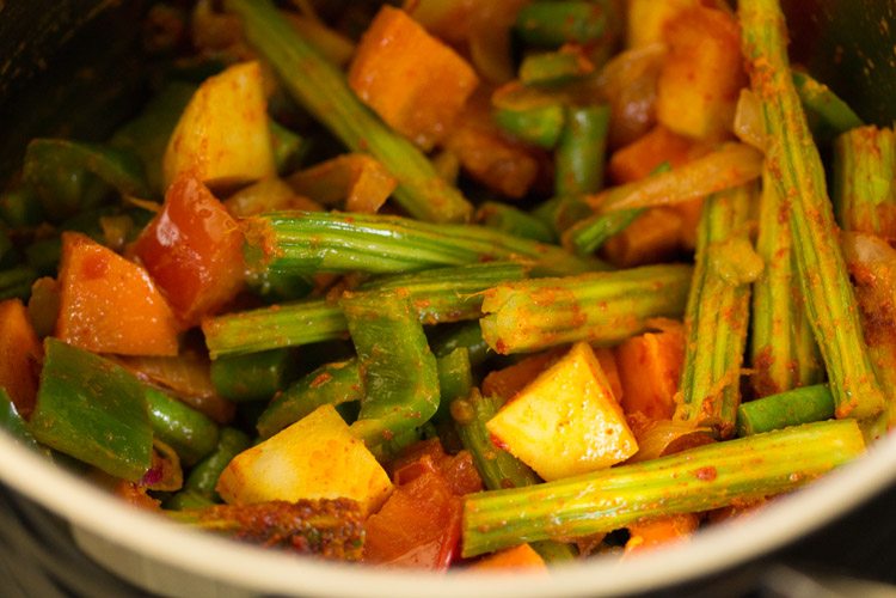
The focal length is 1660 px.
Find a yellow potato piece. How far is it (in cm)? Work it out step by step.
Position in the image: (307, 465)
Endpoints: (221, 474), (376, 462)
Apparent span = √((376 - 221)² + (474 - 462)²) = 155 px
Actual span ≈ 2.5 cm
Distance from the camera = focal length · actual span / apparent span = 1660 · 2.5 / 155 = 26.8 cm
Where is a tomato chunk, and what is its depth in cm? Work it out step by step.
Position in the image: (192, 250)
Endpoints: (183, 174), (198, 322)
Apparent span = √((198 - 183)² + (322 - 174)²) = 149 px
Actual span ≈ 2.6 cm
Distance from the camera = focal length · actual span / apparent span = 1660 · 2.6 / 149 = 29.0 cm
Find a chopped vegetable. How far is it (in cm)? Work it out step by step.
Position in the image: (660, 484)
Endpoints: (466, 531), (860, 441)
Apparent span = √((860 - 466)² + (531 - 441)²) = 404 px
Actual span ≈ 6.2 cm
Distance from the camera = focal length · actual span / apparent span = 1660 · 6.2 / 404 = 25.5 cm
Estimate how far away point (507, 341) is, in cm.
27.5
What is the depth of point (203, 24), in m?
0.328
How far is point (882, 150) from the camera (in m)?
0.286
